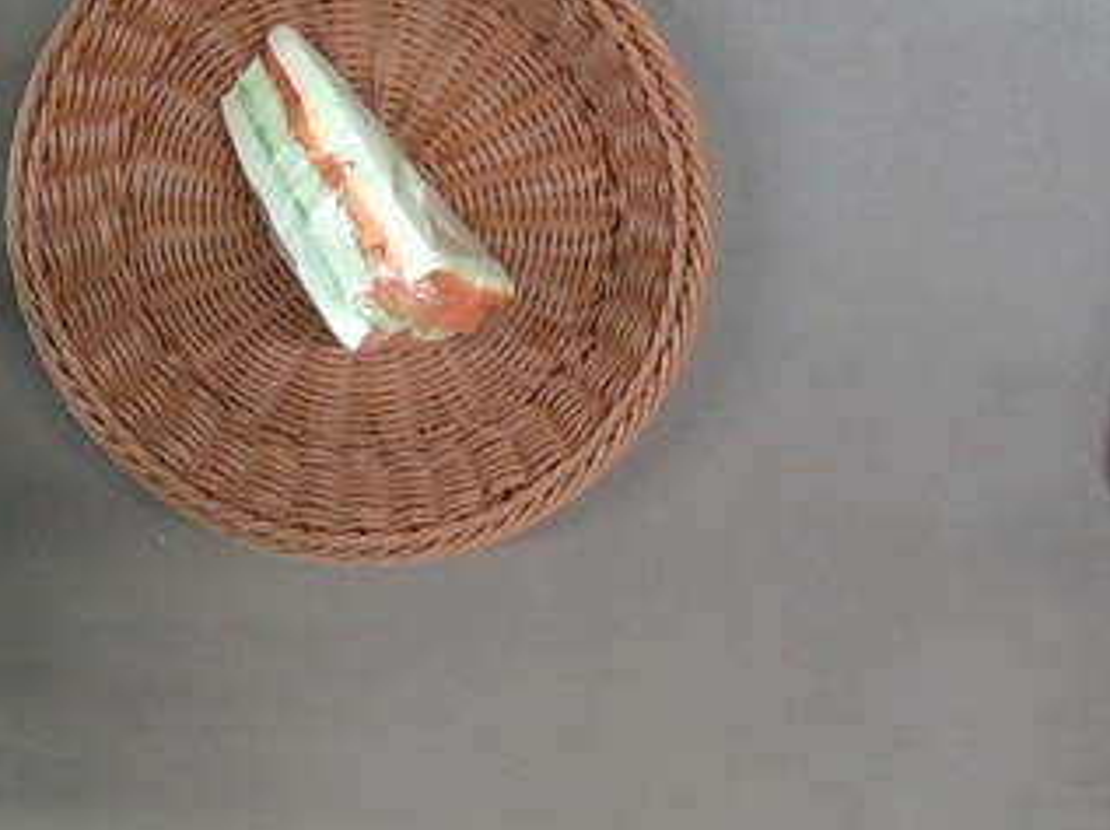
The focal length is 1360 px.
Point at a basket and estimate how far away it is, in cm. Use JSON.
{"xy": [117, 57], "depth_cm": 56.6}
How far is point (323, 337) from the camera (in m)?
0.61
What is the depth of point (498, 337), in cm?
61.8
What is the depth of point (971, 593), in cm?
65.7
